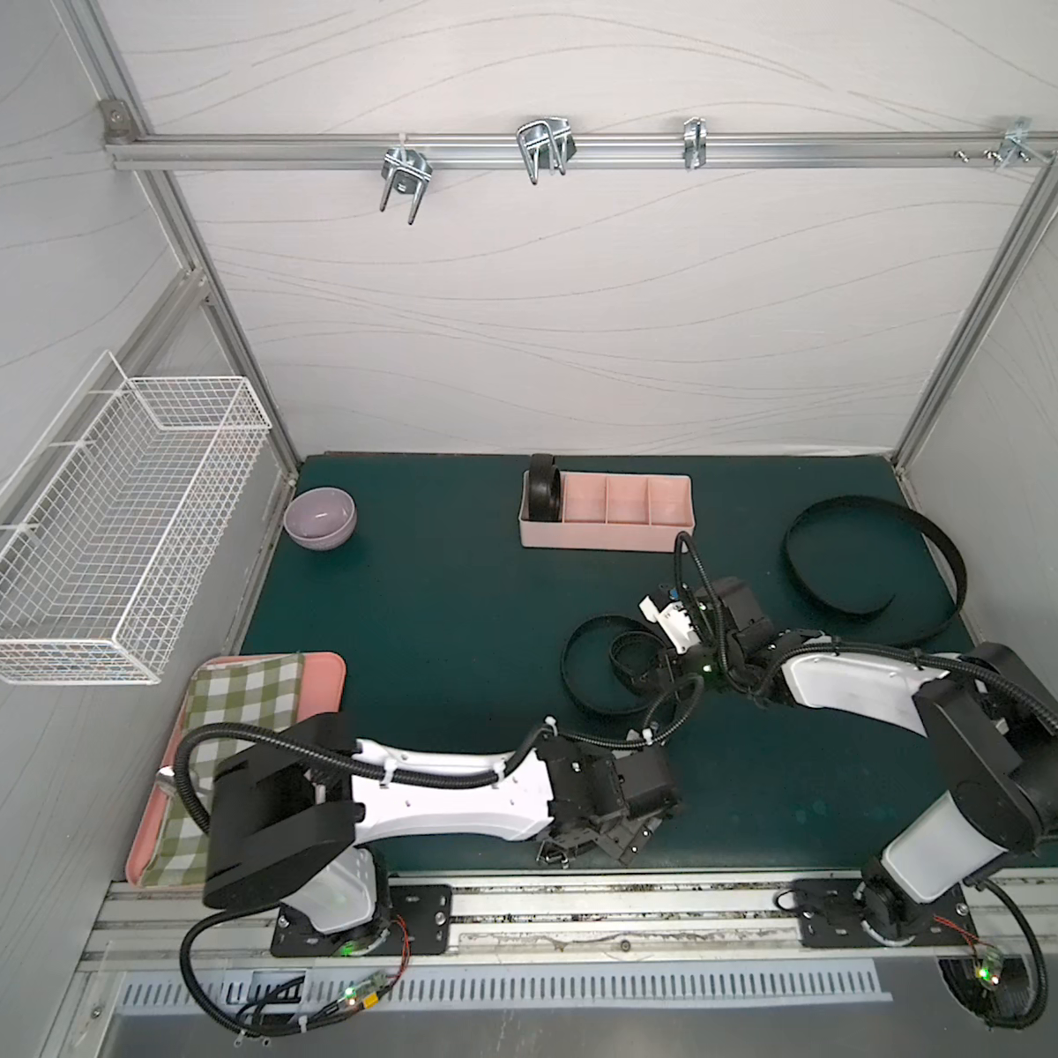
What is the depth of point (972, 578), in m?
1.039
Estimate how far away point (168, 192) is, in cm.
85.3
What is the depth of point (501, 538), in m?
1.093
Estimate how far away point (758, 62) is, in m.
0.770
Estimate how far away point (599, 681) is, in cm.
97.1
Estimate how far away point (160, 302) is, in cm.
87.7
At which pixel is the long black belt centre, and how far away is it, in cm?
(544, 488), 102.9 cm
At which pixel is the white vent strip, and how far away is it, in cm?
(167, 994), 70.4 cm
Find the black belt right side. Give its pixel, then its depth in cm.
(952, 555), 107.8 cm
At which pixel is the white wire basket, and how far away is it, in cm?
(97, 553), 70.1 cm
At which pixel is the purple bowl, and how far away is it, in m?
(319, 518), 1.099 m
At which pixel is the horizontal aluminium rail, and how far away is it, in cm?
(120, 148), 77.8 cm
